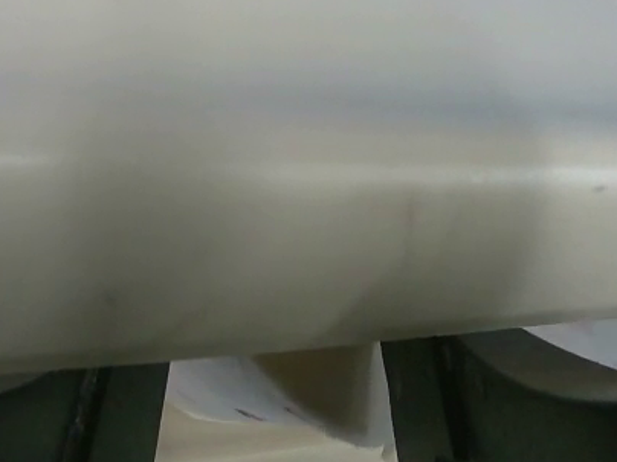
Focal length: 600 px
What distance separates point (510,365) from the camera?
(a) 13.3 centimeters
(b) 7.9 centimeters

(b)

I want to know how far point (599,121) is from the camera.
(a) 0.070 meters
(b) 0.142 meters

(a)

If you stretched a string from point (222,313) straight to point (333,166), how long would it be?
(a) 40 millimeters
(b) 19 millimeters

(b)

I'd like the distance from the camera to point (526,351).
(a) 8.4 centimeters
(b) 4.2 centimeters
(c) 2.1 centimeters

(a)

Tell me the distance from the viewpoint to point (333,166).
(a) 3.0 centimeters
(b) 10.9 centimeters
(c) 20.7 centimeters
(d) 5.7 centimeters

(d)

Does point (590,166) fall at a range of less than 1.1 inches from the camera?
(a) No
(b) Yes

(a)

